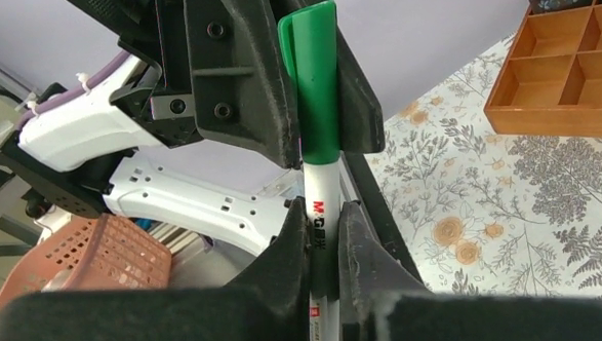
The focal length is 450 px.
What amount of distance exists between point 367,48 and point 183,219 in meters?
0.41

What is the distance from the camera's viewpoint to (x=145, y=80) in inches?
12.14

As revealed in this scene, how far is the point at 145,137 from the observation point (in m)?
0.36

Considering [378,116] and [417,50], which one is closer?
[378,116]

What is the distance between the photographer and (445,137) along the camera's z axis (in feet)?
2.05

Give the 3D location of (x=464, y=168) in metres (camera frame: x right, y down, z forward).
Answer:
(0.215, -0.002, 0.569)

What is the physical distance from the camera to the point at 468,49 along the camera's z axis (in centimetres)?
73.3

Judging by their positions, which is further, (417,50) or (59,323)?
(417,50)

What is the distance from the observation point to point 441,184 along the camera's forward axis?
57.9cm

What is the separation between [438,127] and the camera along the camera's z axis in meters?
0.65

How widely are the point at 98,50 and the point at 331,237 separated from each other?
64.8 centimetres

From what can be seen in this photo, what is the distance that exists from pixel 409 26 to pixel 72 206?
53.8cm

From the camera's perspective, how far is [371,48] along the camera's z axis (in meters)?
0.71

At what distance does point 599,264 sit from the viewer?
0.40m

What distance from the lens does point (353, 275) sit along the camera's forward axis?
0.08 metres

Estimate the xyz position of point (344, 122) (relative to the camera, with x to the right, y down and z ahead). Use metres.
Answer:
(0.011, -0.012, 0.113)

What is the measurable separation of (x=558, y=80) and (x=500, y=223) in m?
0.21

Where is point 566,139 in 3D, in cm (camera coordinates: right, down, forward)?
(31.4, -3.7, 49.9)

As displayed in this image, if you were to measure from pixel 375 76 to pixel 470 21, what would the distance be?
0.584 ft

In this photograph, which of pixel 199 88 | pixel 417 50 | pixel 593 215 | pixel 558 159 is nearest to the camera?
pixel 199 88

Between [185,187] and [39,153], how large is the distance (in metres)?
0.14

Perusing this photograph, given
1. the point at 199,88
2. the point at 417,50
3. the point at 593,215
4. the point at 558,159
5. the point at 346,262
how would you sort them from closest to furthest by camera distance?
the point at 346,262
the point at 199,88
the point at 593,215
the point at 558,159
the point at 417,50

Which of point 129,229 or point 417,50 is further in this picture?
point 129,229
